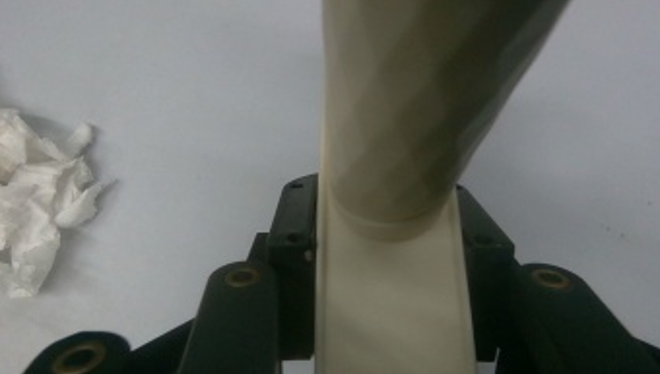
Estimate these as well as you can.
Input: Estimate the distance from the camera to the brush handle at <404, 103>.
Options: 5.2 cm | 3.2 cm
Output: 5.2 cm
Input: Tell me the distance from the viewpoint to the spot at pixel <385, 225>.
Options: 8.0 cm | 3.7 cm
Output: 8.0 cm
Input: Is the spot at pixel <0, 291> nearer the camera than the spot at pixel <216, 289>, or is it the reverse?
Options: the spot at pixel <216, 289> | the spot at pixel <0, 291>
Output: the spot at pixel <216, 289>
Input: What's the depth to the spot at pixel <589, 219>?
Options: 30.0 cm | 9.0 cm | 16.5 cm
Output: 16.5 cm
